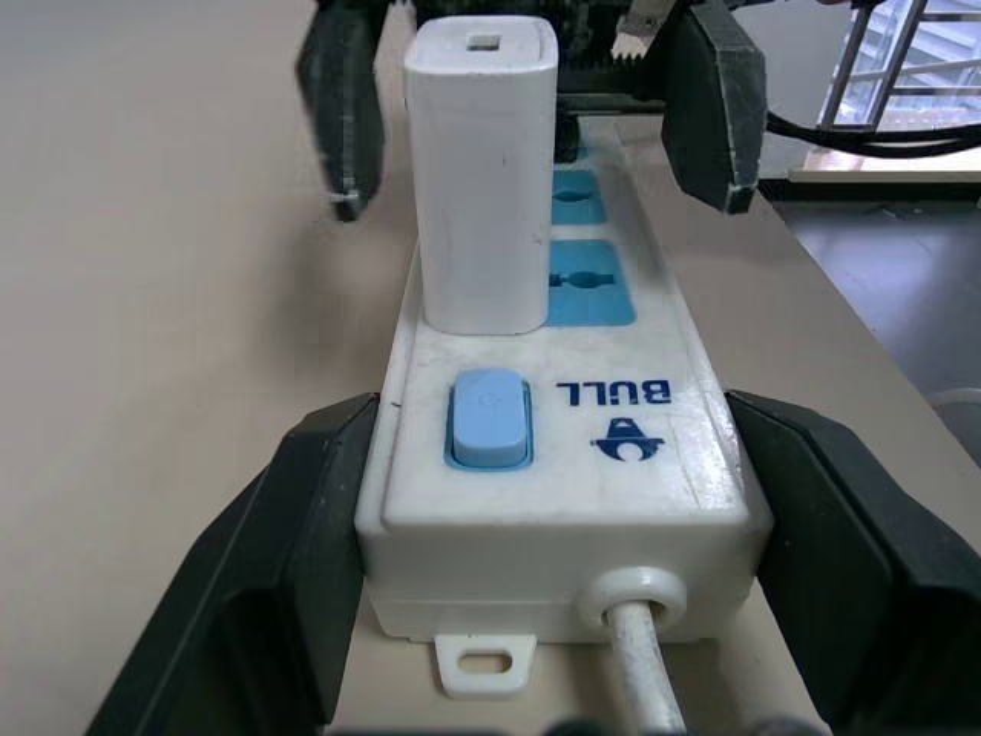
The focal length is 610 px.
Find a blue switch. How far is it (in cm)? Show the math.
Pixel: (486, 417)
Endpoints: (448, 419), (531, 419)
Apparent span = 531 - 448 = 83 px
Physical span ~ 1.2 cm
Depth = focal length * physical span / apparent span = 610 * 1.2 / 83 = 8.8 cm
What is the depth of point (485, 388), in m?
0.09
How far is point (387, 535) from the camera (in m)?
0.08
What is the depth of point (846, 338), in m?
0.16
